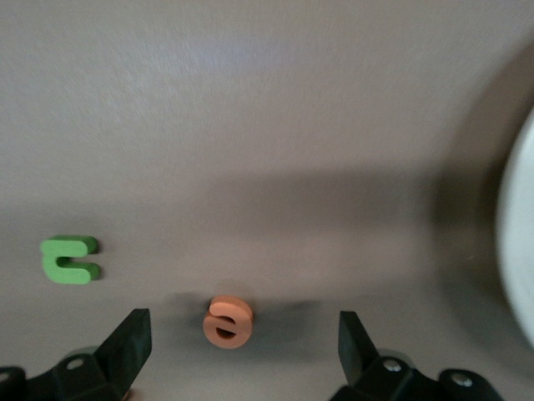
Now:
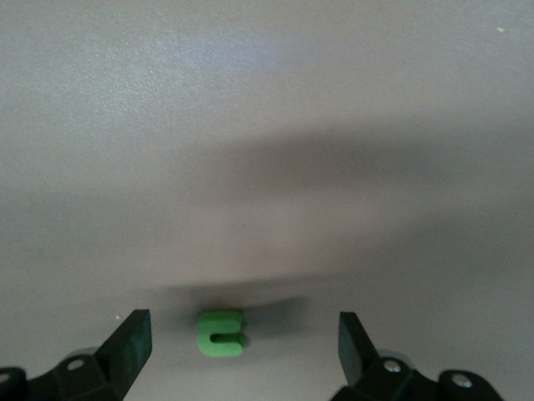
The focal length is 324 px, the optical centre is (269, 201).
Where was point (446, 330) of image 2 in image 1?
[316, 277]
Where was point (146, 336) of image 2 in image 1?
on the gripper
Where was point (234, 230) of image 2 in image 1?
[87, 146]
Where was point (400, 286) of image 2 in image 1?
[263, 220]
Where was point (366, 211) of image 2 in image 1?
[223, 132]
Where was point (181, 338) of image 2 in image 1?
[35, 265]
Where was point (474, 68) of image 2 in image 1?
out of view
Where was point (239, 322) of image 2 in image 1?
[86, 245]
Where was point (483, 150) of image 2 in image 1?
[345, 71]
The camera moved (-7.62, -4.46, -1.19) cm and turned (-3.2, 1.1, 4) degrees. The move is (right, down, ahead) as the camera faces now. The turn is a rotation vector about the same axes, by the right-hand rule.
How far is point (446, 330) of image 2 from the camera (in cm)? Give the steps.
In image 1: (316, 277)
Lens distortion: small
Corrected for the turn = (316, 277) rotated by (3.2, -1.1, -4) degrees = (314, 255)
Disparity in x = 314 - 446 = -132 px
Pixels from centre = 314 - 269 = 45 px
Depth = (focal length * move right - pixels from centre * move ahead) / disparity = (324 * (-7.62) - 45 * (-1.19)) / (-132) = (-2468.88 - (-53.55)) / (-132) = -2415.33 / (-132) = 18.3 cm
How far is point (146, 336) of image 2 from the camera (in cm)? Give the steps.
In image 1: it moves with the camera, so can't triangulate
Depth ~ 14.5 cm
